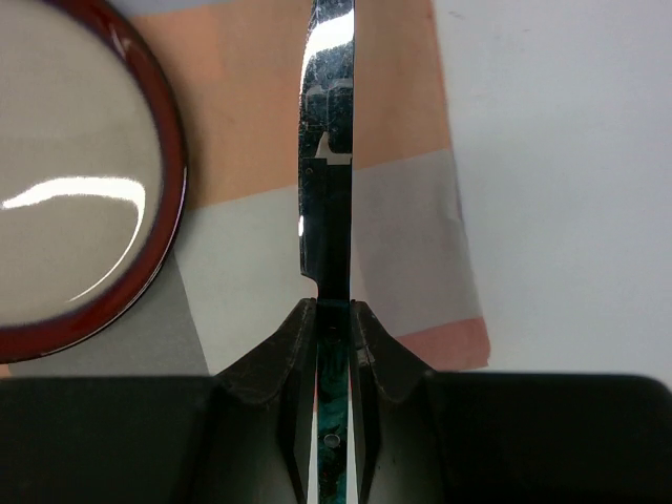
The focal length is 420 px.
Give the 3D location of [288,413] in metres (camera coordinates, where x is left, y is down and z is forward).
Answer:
(0.007, 0.025, 0.063)

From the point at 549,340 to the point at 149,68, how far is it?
28.8cm

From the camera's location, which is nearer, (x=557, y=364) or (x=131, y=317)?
(x=131, y=317)

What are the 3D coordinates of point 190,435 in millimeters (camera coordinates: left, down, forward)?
(11, 15, 33)

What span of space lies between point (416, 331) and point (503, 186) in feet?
0.341

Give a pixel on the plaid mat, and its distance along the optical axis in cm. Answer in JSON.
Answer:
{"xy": [387, 105], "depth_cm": 23.4}

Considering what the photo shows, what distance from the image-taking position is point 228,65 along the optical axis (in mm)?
219

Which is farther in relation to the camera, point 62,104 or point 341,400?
point 62,104

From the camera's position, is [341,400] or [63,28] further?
[63,28]

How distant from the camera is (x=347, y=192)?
0.404 ft

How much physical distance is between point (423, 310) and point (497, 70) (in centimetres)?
14.9

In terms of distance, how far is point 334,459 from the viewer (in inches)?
5.81

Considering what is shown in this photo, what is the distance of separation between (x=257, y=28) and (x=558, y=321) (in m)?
0.257

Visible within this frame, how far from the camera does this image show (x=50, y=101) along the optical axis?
209 mm

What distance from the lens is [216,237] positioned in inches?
9.08

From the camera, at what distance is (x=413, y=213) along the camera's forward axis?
0.245 m

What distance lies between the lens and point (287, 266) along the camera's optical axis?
0.239 meters

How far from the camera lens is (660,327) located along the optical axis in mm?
285
